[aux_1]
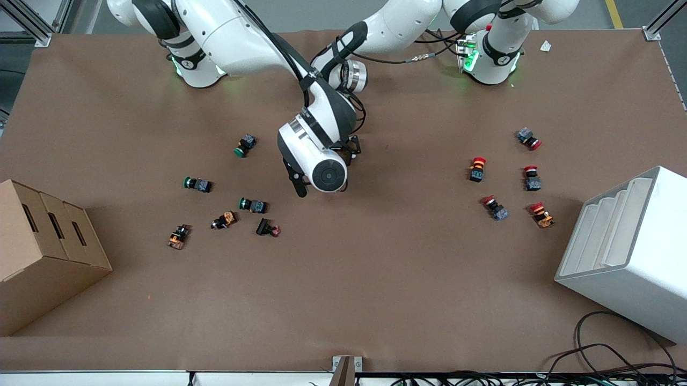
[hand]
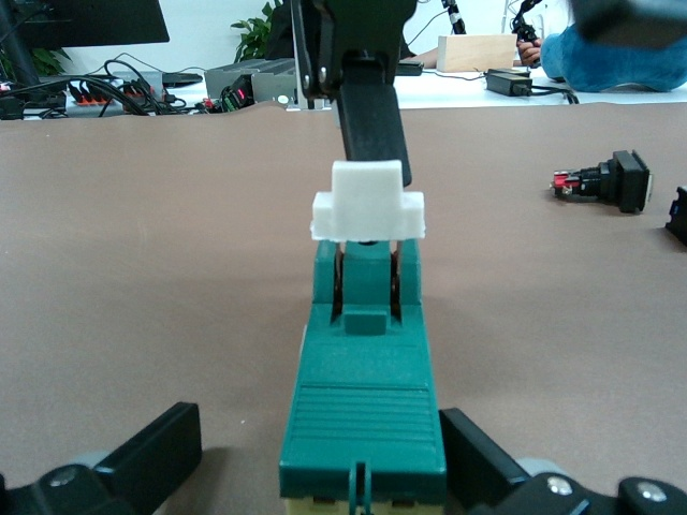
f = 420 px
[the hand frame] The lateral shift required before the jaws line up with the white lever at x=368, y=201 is 1.8 cm right.
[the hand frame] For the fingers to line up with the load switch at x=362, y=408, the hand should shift 1.5 cm right.
